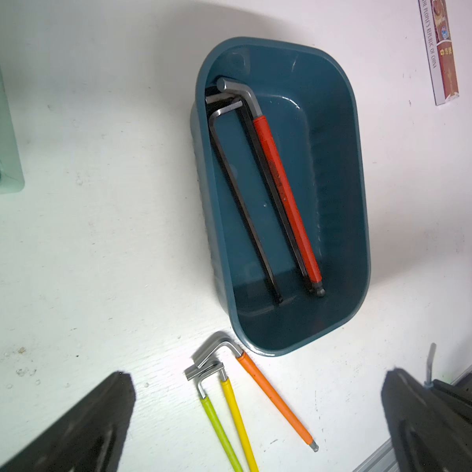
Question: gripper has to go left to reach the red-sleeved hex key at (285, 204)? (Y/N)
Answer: N

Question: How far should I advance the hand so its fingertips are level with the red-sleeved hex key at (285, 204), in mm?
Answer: 209 millimeters

